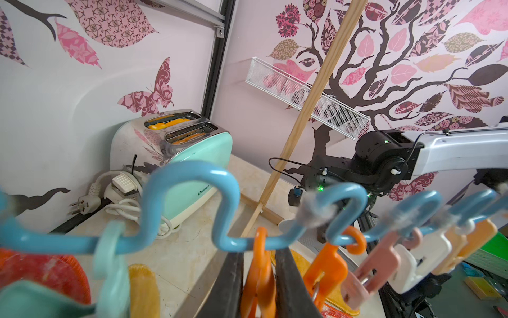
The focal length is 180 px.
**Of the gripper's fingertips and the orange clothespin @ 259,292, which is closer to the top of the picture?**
the gripper's fingertips

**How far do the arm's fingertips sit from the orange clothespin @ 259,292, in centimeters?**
2 cm

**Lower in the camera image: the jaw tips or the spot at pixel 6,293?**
the spot at pixel 6,293

